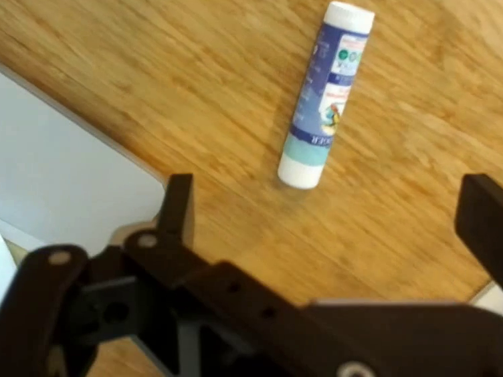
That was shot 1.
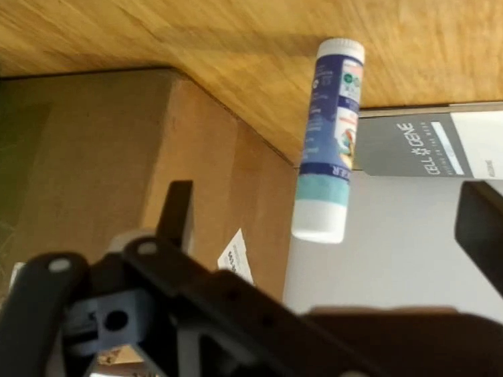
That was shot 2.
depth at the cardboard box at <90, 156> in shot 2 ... 287 mm
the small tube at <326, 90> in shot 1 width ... 24 mm
